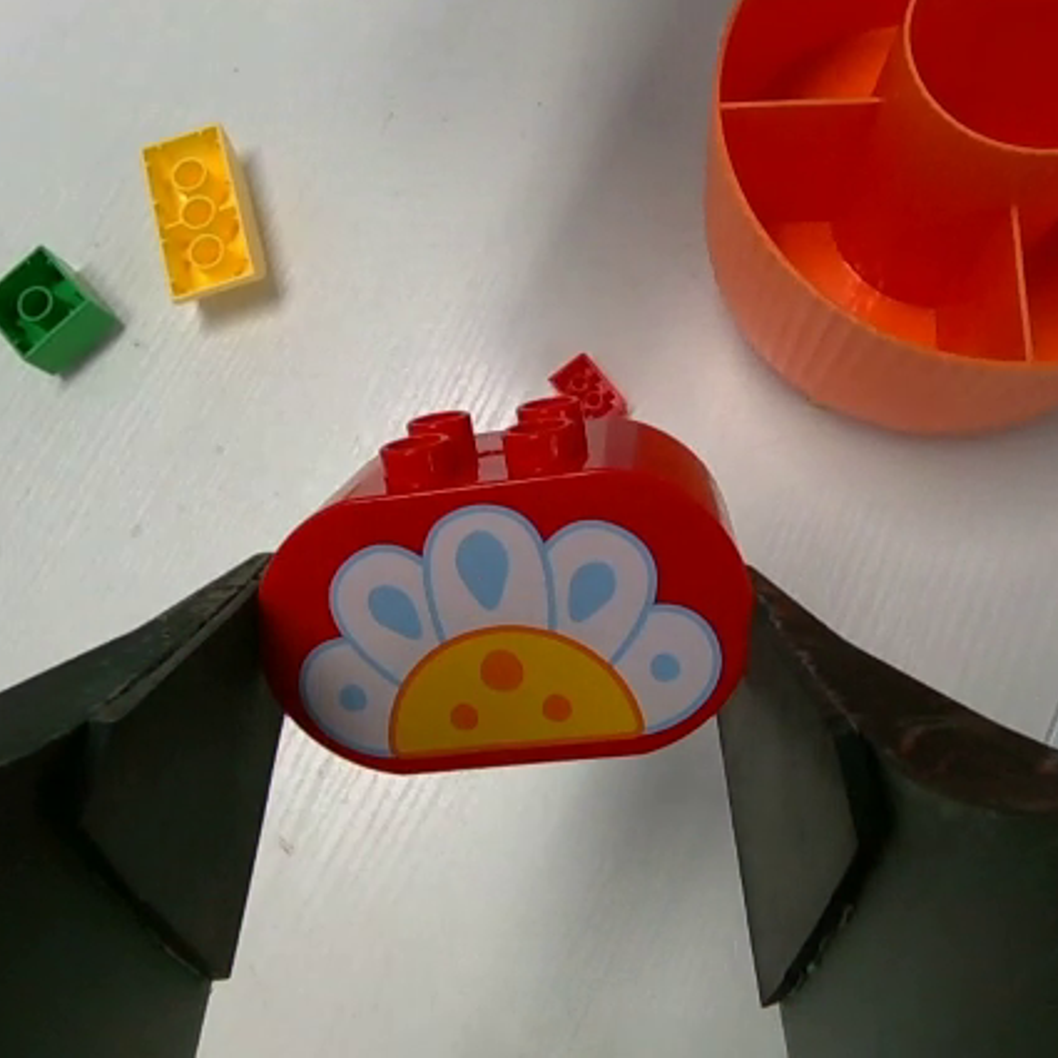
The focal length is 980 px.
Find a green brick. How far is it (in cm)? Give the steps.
Position in the image: (41, 309)
Edge pixels: (8, 274), (85, 355)
Size in pixels = √((85 - 8)² + (355 - 274)²) = 112 px
Real size ≈ 3.9 cm
Depth = focal length × real size / size in pixels = 980 × 3.9 / 112 = 34.1 cm
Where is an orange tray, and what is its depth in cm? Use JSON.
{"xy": [1009, 150], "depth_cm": 22.2}
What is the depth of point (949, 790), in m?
0.064
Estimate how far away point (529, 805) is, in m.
0.315
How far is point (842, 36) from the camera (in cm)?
30.9
